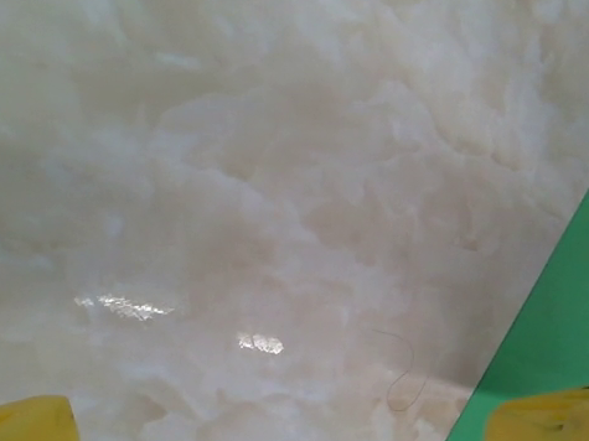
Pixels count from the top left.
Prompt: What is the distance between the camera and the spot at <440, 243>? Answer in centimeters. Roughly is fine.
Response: 20 cm.

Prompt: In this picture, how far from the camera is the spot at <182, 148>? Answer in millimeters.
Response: 156 mm.

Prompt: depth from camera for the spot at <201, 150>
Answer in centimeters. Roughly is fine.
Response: 16 cm.

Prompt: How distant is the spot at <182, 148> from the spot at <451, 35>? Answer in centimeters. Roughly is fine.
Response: 13 cm.

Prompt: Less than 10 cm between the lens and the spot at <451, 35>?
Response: Nope.

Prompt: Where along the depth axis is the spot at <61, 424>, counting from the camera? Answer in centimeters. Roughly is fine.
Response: 9 cm.

